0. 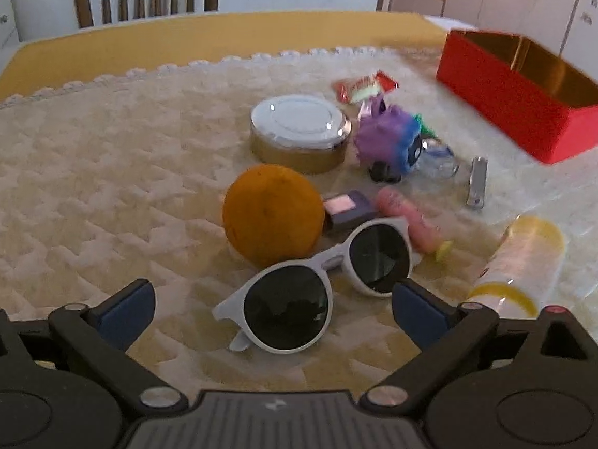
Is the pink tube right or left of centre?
right

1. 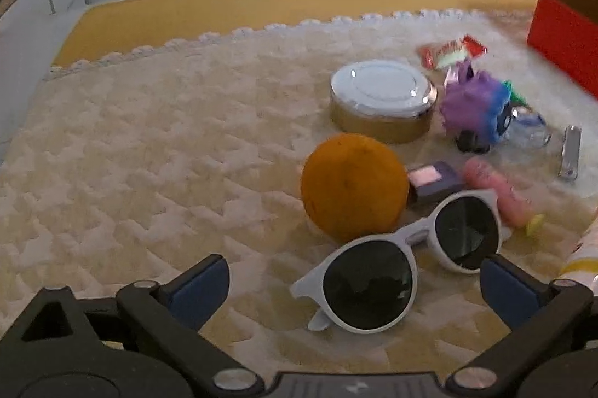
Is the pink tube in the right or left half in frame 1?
right

